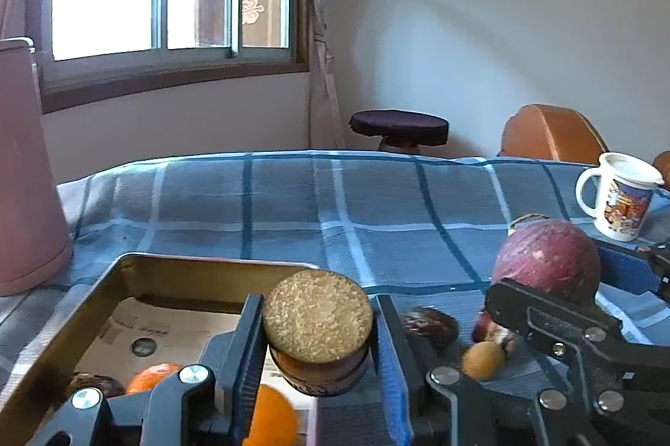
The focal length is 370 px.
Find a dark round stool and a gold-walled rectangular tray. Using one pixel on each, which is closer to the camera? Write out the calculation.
Dark round stool: at (398, 130), depth ≈ 206.4 cm
Gold-walled rectangular tray: at (84, 306), depth ≈ 19.1 cm
Depths: 19.1 < 206.4
Closer: gold-walled rectangular tray
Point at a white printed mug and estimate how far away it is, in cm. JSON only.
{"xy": [617, 195], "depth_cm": 35.4}
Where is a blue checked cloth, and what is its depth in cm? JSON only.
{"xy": [311, 204], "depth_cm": 40.3}
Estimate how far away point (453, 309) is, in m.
0.27
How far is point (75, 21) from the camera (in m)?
0.94
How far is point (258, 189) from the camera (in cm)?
40.6
